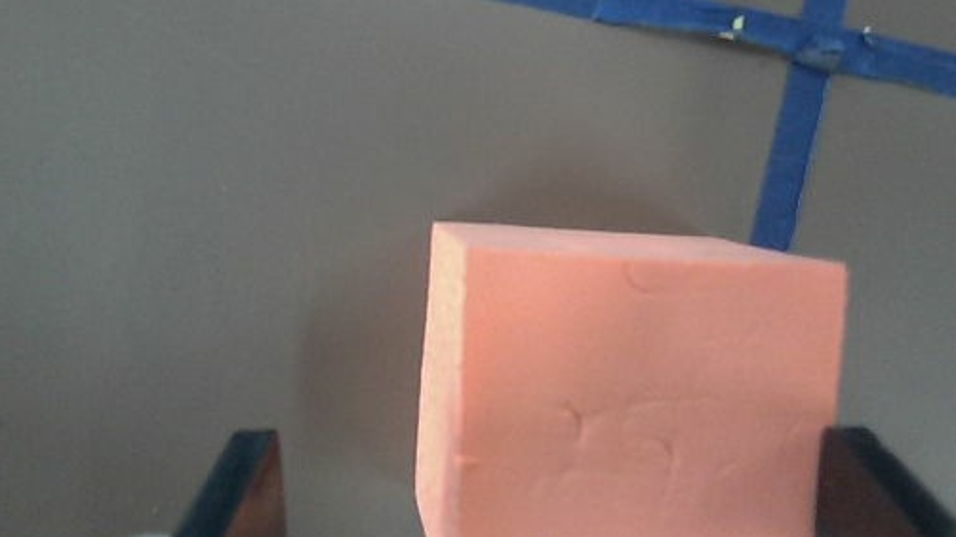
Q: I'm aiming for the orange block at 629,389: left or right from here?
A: Right, I think.
